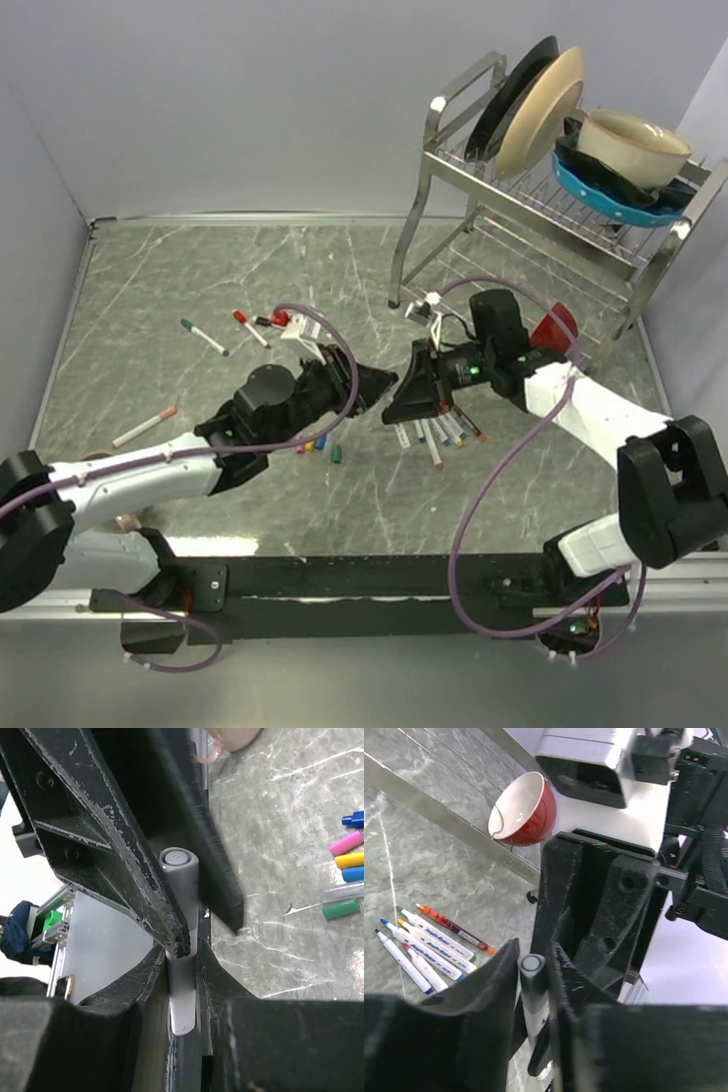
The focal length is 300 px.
point (28, 929) rearward offset from point (357, 802):
65.8 cm
the grey-ended pen at (179, 879) distance from viewpoint:
9.2 cm
depth order point (149, 796) vs point (181, 1012) - farther:
point (181, 1012)
